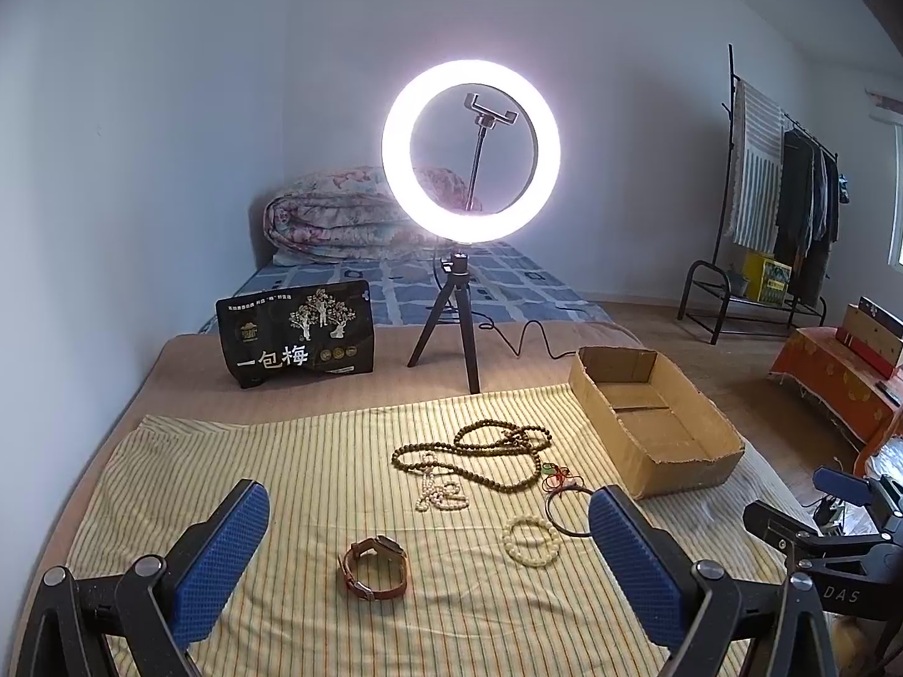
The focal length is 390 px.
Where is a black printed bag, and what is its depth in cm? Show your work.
Pixel: (300, 341)
Edges: (291, 287), (301, 367)
Span in the image = √((301 − 291)² + (367 − 287)²) = 81 px
True span ≈ 12.0 cm
Depth = focal length × true span ÷ span in the image = 390 × 12.0 ÷ 81 = 57.8 cm
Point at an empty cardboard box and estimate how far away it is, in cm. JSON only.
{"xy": [655, 420], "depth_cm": 49.9}
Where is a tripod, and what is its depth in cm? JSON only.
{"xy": [460, 280], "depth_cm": 54.4}
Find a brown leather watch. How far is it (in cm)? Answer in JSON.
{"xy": [374, 566], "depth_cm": 31.5}
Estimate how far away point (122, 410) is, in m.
0.485
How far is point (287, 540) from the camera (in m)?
0.331
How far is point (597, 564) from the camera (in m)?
0.311
